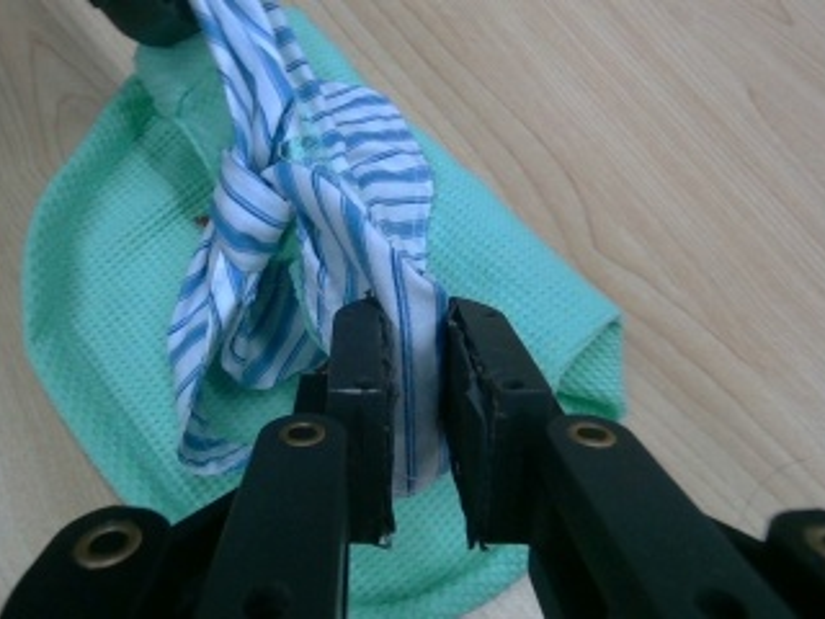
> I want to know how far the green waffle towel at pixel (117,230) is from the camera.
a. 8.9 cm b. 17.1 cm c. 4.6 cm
b
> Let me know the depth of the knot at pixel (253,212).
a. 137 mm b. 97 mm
b
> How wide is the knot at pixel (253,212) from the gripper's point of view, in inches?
0.6 in
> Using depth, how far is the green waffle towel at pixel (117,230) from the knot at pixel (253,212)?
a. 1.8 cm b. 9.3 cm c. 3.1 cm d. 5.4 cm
b
